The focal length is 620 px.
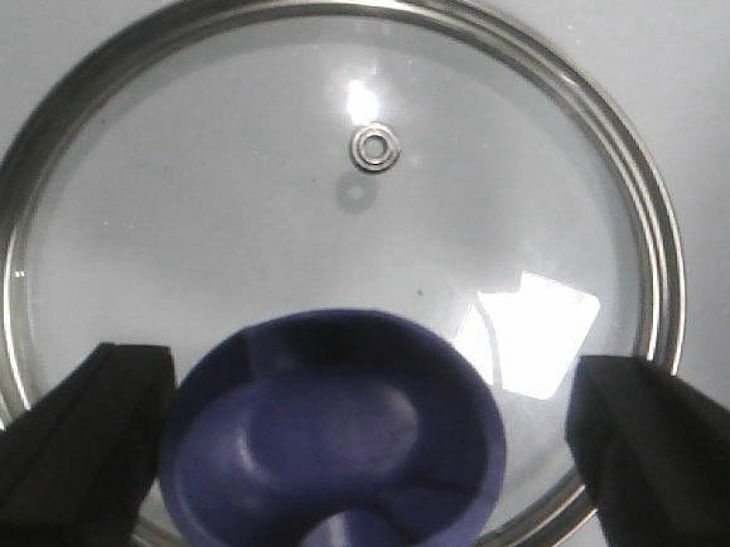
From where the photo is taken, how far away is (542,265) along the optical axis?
160mm

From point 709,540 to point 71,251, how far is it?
0.144 m

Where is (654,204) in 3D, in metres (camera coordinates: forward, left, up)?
(0.151, -0.071, 0.017)

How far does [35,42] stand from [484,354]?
0.132m

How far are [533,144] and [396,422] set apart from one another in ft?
0.251

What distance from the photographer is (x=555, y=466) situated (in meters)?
0.181

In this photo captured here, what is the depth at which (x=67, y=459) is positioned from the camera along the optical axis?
0.253 feet

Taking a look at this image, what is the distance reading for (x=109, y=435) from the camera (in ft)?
0.268

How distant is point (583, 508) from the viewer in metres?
0.174

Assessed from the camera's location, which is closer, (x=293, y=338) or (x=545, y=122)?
(x=293, y=338)

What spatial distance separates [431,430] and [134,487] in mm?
52

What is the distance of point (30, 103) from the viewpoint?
0.142m

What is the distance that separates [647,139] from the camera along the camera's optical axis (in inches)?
5.93

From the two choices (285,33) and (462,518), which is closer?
(462,518)

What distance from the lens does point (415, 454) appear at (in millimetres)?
117

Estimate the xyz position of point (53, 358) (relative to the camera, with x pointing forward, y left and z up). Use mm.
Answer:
(164, 81, -22)

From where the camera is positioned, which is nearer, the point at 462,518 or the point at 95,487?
the point at 95,487
